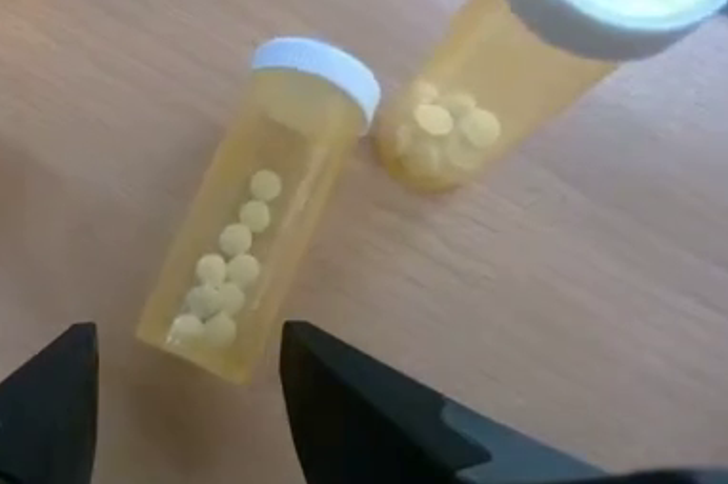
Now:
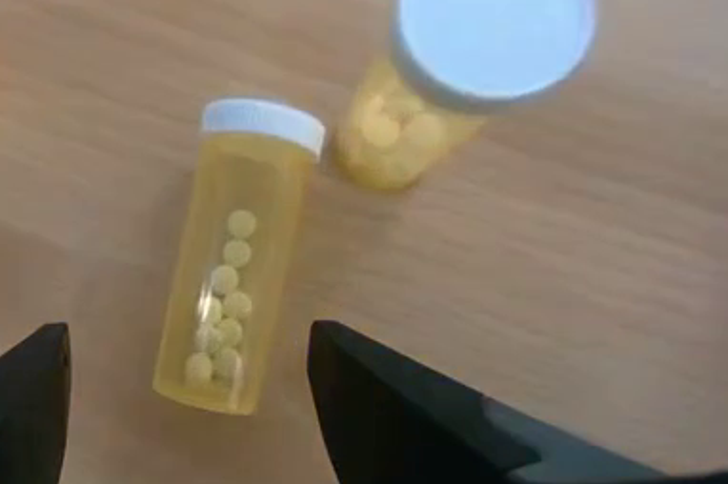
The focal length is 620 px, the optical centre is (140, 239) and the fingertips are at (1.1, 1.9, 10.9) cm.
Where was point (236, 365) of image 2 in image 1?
[229, 335]
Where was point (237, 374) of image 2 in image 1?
[228, 344]
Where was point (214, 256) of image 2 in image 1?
[229, 213]
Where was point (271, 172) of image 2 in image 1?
[310, 134]
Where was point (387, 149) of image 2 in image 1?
[438, 138]
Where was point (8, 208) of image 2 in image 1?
[14, 123]
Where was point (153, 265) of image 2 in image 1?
[158, 216]
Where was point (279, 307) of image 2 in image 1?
[291, 281]
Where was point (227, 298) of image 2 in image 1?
[234, 260]
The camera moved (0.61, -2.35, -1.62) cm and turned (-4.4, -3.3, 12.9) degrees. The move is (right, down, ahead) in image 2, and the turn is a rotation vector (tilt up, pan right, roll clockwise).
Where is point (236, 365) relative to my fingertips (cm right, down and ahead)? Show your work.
In image 1: (229, 335)
Lens distortion: small
Without the rotation = (229, 335) rotated by (4.4, 3.3, -12.9) degrees = (279, 262)
Disparity in y = 262 - 365 = -103 px
Pixels from centre = 262 - 239 = 23 px
Depth = (focal length · move down - pixels from centre · move ahead) / disparity = (620 · (-2.35) - 23 · (-1.62)) / (-103) = (-1457 - (-37.26)) / (-103) = -1419.74 / (-103) = 13.8 cm
Right of the camera = (x - centre x) · depth / focal length = (236 - 140) · 13.8 / 620 = 2.1 cm
Down from the camera = (y - centre y) · depth / focal length = (365 - 239) · 13.8 / 620 = 2.8 cm
From the fingertips = (right, down, depth) - fingertips = (2.1, 2.8, 13.8) - (1.1, 1.9, 10.9) = (1.0, 0.9, 2.9) cm
Is that point where the fingertips would close? no
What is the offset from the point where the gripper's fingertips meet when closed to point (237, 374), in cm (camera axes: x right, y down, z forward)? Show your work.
In image 1: (228, 344)
Lens distortion: small
Without the rotation = (228, 344) rotated by (4.4, 3.3, -12.9) degrees = (280, 271)
Disparity in y = 271 - 374 = -103 px
Pixels from centre = 271 - 239 = 32 px
Depth = (focal length · move down - pixels from centre · move ahead) / disparity = (620 · (-2.35) - 32 · (-1.62)) / (-103) = (-1457 - (-51.84)) / (-103) = -1405.16 / (-103) = 13.6 cm
Right of the camera = (x - centre x) · depth / focal length = (237 - 140) · 13.6 / 620 = 2.1 cm
Down from the camera = (y - centre y) · depth / focal length = (374 - 239) · 13.6 / 620 = 3.0 cm
From the fingertips = (right, down, depth) - fingertips = (2.1, 3.0, 13.6) - (1.1, 1.9, 10.9) = (1.0, 1.1, 2.7) cm
Is that point where the fingertips would close? no
